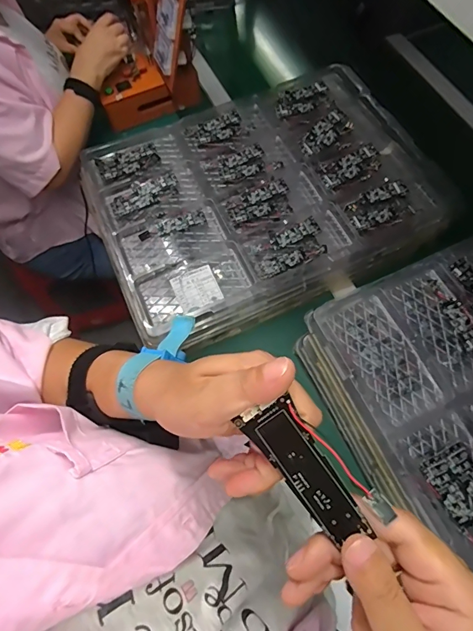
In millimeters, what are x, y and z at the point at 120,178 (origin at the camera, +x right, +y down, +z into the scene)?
(-211, -250, 727)

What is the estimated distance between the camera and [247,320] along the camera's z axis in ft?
2.157

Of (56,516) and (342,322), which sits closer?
(56,516)

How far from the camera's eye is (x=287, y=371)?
0.586 ft

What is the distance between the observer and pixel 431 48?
39.56 inches

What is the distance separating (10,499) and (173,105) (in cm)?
89.5

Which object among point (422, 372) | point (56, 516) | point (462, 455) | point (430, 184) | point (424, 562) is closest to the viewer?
point (424, 562)

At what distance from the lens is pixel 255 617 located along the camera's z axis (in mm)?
242

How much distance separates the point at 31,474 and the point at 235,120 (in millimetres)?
749

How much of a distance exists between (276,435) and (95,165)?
0.705 meters

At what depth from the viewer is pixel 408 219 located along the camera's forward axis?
2.176ft

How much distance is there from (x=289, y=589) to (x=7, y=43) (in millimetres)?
835

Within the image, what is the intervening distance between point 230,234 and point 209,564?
20.17 inches

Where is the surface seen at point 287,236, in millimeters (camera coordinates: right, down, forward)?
(84, -132, 661)

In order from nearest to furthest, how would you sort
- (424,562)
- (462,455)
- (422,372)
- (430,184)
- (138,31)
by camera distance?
(424,562) → (462,455) → (422,372) → (430,184) → (138,31)

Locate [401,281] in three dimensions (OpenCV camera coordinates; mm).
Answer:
(241, -49, 580)

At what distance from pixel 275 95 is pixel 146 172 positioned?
0.999 feet

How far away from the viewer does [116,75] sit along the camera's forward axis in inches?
33.17

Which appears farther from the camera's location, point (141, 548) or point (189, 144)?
point (189, 144)

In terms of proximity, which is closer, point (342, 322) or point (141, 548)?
point (141, 548)

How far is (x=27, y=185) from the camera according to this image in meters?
0.751

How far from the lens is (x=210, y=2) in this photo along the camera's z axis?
3.485 feet

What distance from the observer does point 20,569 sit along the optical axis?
0.536 feet
